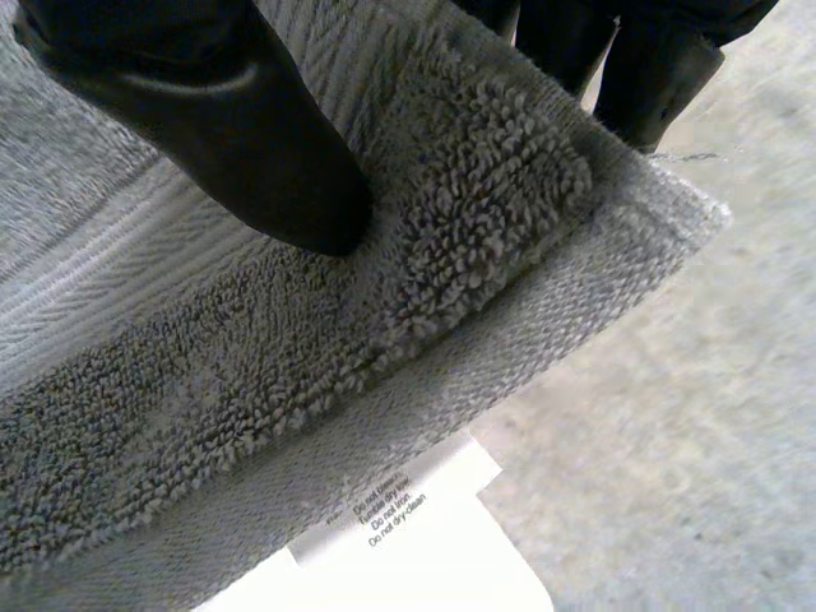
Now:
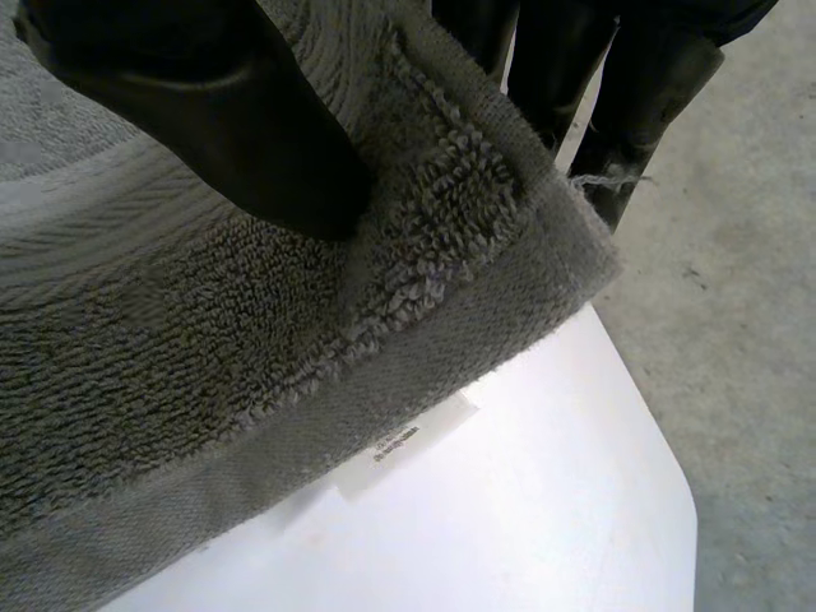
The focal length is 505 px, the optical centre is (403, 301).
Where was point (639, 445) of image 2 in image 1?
[492, 576]
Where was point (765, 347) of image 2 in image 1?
[573, 475]
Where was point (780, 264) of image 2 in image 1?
[565, 411]
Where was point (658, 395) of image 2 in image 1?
[511, 525]
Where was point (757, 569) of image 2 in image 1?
out of view
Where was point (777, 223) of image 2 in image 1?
[555, 382]
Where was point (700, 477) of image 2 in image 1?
[558, 591]
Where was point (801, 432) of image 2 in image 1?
[615, 540]
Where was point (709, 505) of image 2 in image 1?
out of view
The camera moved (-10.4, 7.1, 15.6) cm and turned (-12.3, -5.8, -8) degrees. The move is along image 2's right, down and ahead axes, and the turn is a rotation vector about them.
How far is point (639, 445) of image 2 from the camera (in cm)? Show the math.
Same point in image 1: (492, 576)
Lens distortion: small
Corrected for the turn = (492, 576) rotated by (12.3, 5.8, 8) degrees = (506, 464)
Shift in x = 506 - 639 = -133 px
Pixels from centre = 506 - 403 = 103 px
Depth = (focal length * move right - pixels from centre * move ahead) / shift = (505 * (-10.4) - 103 * 15.6) / (-133) = (-5252 - 1606.8) / (-133) = -6858.8 / (-133) = 51.6 cm
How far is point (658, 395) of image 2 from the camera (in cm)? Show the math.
Same point in image 1: (511, 525)
Lens distortion: small
Corrected for the turn = (511, 525) rotated by (12.3, 5.8, 8) degrees = (532, 424)
Shift in x = 532 - 658 = -126 px
Pixels from centre = 532 - 403 = 129 px
Depth = (focal length * move right - pixels from centre * move ahead) / shift = (505 * (-10.4) - 129 * 15.6) / (-126) = (-5252 - 2012.4) / (-126) = -7264.4 / (-126) = 57.7 cm
